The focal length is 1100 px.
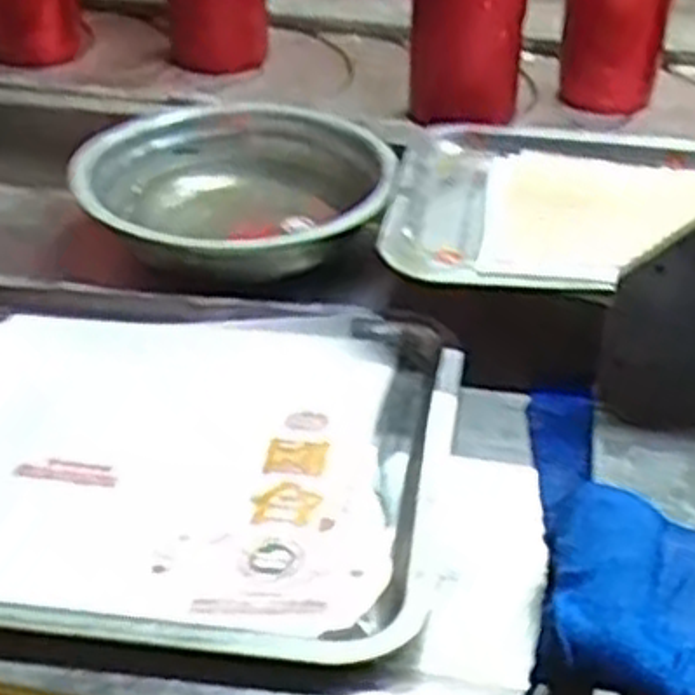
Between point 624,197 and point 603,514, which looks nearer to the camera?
point 603,514

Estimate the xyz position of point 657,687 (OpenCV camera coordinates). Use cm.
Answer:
(11.5, 12.6, 39.9)

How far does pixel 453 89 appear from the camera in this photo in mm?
880

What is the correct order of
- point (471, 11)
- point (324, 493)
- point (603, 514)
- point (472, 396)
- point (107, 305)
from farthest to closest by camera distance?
point (471, 11), point (107, 305), point (472, 396), point (324, 493), point (603, 514)

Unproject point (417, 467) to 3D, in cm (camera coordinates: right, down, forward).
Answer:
(3.5, 6.0, 54.5)

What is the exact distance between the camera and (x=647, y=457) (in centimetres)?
54.3

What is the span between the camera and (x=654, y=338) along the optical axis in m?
0.555

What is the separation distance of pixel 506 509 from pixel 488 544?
2.7 cm

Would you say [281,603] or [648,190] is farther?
[648,190]

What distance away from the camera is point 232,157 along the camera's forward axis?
805 mm

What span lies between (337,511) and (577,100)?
506 millimetres

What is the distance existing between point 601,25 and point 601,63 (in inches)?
1.13

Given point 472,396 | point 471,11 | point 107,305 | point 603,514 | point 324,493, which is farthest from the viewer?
point 471,11

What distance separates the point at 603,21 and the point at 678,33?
0.225 m

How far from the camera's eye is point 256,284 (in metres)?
0.676

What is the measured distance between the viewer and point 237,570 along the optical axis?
1.605 feet

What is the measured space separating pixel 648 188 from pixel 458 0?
0.209 metres

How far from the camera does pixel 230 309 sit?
0.644 meters

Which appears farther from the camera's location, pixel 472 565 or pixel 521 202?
pixel 521 202

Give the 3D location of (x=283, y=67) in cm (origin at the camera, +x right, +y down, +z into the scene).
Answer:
(-5.4, -23.8, 94.9)

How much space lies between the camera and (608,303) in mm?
560

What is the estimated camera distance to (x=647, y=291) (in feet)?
1.791

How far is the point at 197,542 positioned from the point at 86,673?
0.274 feet
